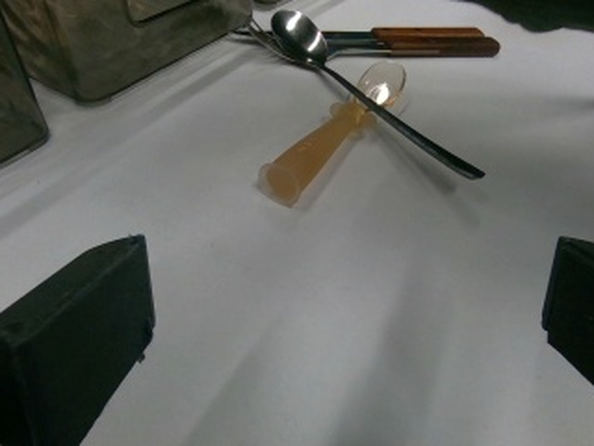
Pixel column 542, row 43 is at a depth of 0.347 metres.
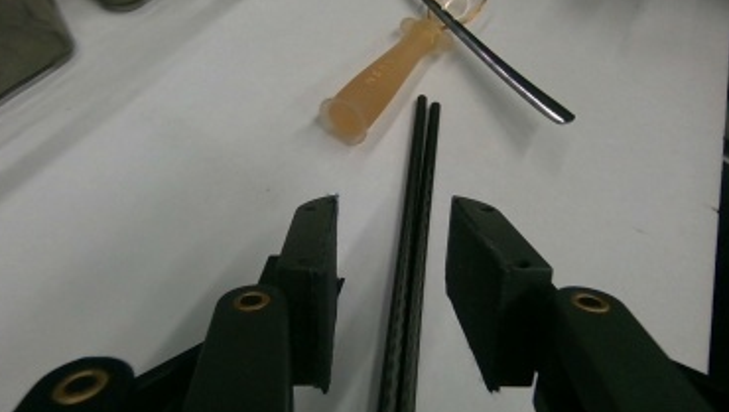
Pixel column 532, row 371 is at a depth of 0.077 metres.
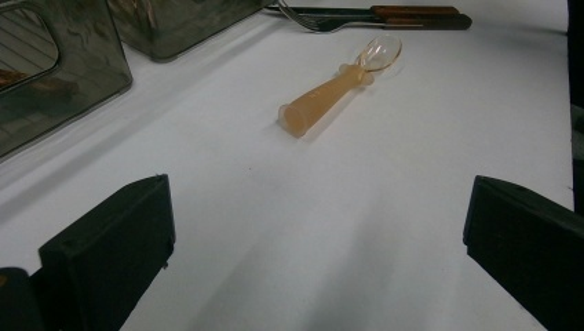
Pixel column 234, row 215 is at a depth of 0.142 metres.
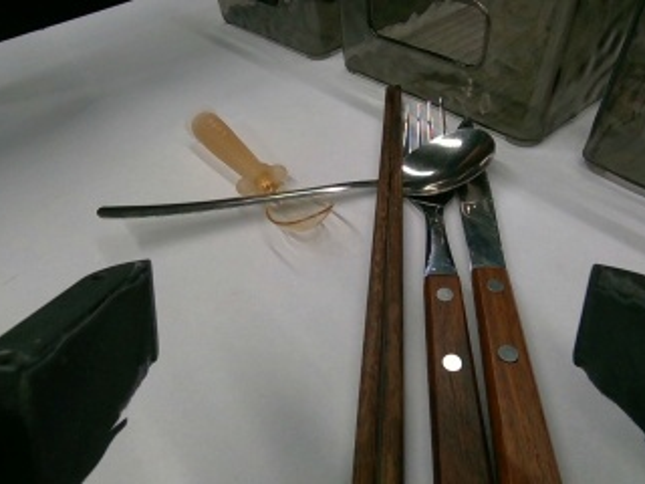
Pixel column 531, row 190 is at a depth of 0.199 metres.
